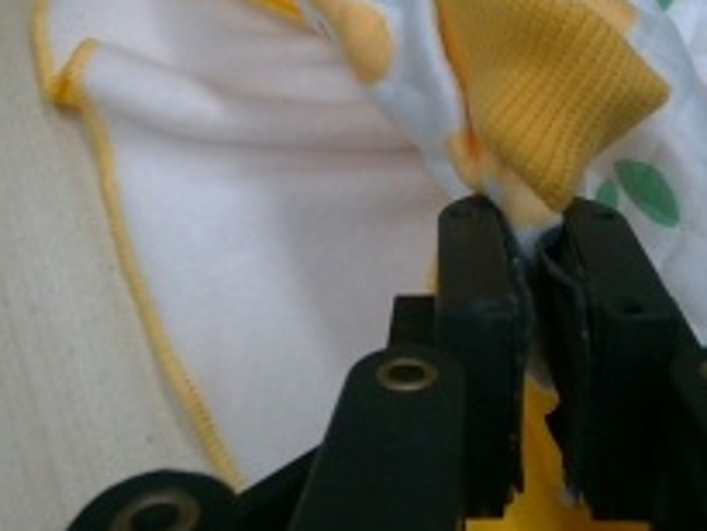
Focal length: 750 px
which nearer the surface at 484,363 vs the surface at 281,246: surface at 484,363
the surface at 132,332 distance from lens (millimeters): 155
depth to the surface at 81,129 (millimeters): 169
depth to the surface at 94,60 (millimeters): 168
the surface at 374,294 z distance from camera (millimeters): 152
